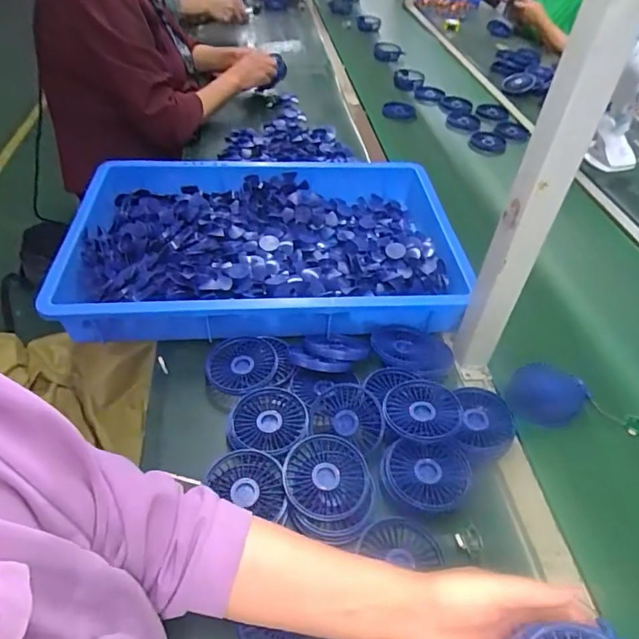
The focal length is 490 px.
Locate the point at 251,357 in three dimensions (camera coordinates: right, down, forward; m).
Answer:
(-0.087, 0.048, 0.623)

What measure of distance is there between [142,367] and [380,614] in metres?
0.953

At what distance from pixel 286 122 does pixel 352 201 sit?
0.313 meters

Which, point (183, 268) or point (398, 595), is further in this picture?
point (183, 268)

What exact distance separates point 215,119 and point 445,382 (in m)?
0.792

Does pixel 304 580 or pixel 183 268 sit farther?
pixel 183 268

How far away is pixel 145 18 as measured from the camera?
106.3 cm

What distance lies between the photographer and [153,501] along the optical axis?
14.28 inches

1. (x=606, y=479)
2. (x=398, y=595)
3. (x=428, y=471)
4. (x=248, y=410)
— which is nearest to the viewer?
(x=398, y=595)

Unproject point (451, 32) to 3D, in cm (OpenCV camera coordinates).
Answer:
(44.5, -96.8, 165.5)

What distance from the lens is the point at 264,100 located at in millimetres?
1164

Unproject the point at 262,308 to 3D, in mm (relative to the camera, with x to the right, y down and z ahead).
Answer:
(-70, -13, 610)

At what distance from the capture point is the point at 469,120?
1.152 meters

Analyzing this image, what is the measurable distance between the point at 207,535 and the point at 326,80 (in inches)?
48.61

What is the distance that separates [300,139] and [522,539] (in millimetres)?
825

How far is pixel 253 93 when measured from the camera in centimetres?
115.0

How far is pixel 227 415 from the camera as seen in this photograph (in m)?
0.587

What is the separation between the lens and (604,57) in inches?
14.83

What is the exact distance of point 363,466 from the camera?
530 millimetres

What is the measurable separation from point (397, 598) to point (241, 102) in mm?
1074

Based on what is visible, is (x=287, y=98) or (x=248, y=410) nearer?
(x=248, y=410)

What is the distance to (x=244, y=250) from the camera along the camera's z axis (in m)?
0.741

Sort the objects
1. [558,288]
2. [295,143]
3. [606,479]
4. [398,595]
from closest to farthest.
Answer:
1. [398,595]
2. [606,479]
3. [558,288]
4. [295,143]
